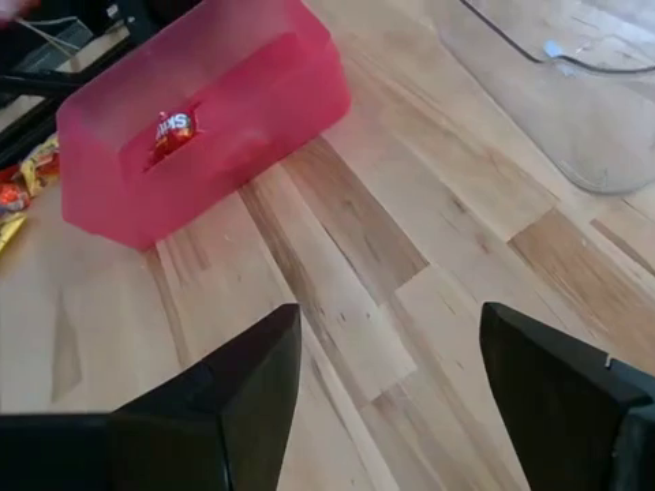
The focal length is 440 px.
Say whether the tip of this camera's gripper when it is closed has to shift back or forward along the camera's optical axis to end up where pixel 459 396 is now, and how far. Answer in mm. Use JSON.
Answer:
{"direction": "forward", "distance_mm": 131}

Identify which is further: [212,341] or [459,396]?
[212,341]

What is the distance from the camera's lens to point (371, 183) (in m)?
0.34

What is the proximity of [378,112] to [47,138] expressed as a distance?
0.45m

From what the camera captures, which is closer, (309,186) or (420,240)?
(420,240)

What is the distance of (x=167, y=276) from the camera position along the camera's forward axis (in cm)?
37.9

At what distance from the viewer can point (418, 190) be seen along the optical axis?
31.5cm

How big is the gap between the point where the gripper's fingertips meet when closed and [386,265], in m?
0.19

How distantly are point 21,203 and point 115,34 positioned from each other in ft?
0.98

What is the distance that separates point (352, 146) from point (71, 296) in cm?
29.0

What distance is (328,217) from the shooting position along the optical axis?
1.107ft

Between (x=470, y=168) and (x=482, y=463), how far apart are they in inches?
7.38

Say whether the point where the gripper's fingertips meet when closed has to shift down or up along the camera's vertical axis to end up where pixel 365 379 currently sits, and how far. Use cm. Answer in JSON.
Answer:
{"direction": "down", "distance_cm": 6.3}

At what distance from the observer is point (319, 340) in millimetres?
291

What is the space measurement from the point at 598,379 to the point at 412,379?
7.85 inches

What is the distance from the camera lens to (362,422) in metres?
0.26

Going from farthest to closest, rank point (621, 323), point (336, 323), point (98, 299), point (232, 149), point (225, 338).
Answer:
point (98, 299) > point (232, 149) > point (225, 338) > point (336, 323) > point (621, 323)

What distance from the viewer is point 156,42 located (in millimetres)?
448

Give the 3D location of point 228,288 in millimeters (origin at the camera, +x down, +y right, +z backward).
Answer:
(33, -75, -345)

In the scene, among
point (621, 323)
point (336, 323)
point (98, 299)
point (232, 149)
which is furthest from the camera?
point (98, 299)

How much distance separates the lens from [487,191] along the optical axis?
0.29 metres

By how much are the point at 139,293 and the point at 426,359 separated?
0.25m

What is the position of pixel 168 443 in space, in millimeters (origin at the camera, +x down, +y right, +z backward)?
(20, -16, -46)

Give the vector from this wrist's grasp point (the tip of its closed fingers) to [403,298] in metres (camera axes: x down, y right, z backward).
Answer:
(0.015, 0.031, -0.173)

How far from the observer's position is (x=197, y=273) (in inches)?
14.41

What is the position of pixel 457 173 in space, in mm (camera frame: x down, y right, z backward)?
(-51, 92, -307)
